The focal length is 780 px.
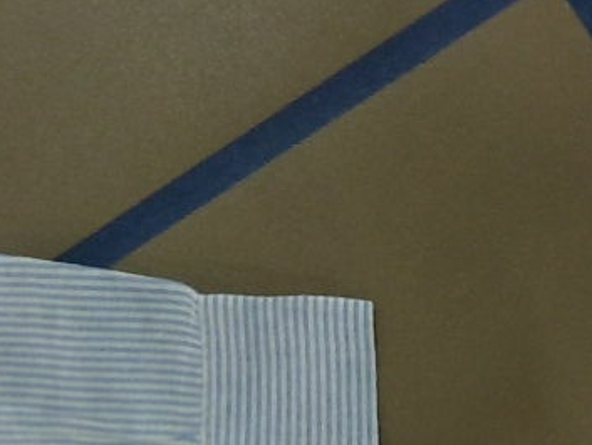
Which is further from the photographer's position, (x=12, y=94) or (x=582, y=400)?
(x=12, y=94)

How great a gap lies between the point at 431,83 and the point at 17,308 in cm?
12.4

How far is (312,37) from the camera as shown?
0.665 feet

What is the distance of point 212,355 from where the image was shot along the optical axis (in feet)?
0.650

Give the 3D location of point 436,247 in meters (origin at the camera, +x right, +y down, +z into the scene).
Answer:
(0.036, 0.006, 0.195)

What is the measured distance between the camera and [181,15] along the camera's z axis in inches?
8.19

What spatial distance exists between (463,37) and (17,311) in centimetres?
13.7

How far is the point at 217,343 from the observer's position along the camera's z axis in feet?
0.649

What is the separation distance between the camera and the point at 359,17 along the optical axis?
201 mm

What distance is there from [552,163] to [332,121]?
5.6cm

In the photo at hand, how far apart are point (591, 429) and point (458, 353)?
36mm

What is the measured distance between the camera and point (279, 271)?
0.200 metres

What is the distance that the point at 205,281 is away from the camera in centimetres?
20.3

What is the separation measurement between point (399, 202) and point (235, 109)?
0.162 feet

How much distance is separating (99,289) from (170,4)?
0.078m

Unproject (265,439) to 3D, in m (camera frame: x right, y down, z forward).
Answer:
(-0.008, 0.055, 0.195)

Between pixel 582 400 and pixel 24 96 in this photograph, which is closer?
pixel 582 400

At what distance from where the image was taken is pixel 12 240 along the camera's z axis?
21.2 centimetres

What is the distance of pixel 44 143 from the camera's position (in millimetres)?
211

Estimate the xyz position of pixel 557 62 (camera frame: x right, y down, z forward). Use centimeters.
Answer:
(6.5, -4.0, 19.4)
